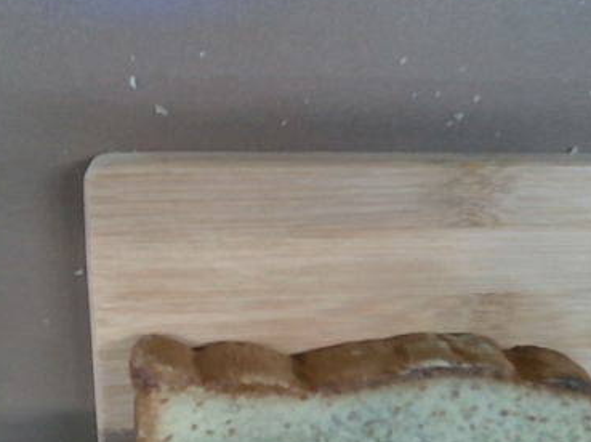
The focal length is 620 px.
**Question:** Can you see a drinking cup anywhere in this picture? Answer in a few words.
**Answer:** No, there's no cup.

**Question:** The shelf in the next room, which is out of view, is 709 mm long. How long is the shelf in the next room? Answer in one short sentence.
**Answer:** The shelf in the next room is 709 mm long.

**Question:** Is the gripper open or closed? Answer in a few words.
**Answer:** Can't tell, it's not visible.

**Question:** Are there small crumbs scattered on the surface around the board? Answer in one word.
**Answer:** Yes

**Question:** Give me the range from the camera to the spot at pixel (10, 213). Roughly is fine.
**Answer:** 150 mm.

